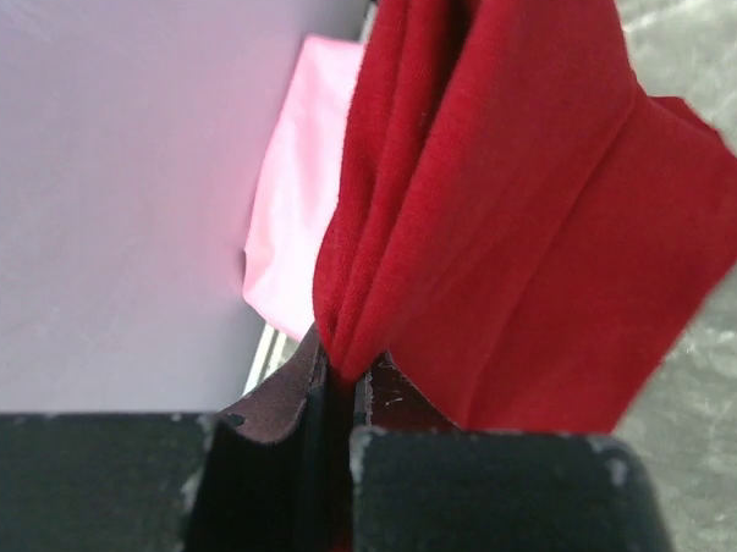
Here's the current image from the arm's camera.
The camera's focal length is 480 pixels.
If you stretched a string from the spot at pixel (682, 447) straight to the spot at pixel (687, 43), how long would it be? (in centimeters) 21.9 centimeters
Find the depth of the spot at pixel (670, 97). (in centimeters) 25.9 centimeters
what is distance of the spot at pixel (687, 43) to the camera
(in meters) 0.257 meters
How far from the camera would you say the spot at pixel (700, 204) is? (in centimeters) 23.5 centimeters
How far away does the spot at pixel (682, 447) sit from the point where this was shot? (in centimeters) 25.4 centimeters
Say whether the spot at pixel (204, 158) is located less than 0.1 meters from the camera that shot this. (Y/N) N
